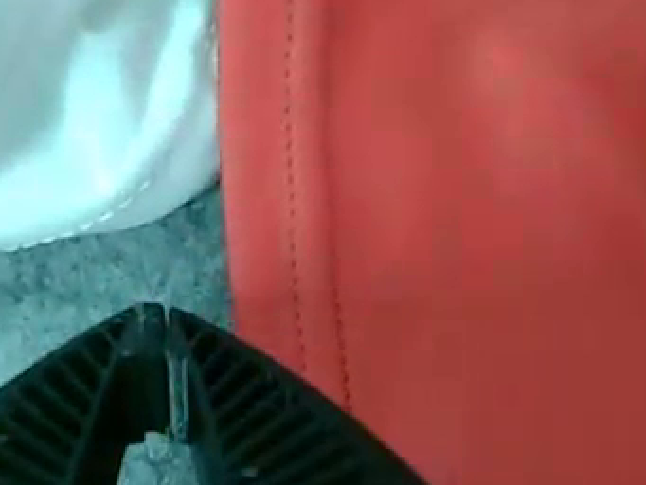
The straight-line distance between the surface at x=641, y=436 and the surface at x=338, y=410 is 56 millimeters.
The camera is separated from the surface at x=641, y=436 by 138 millimeters.
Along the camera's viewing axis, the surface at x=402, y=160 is 132 millimeters out.
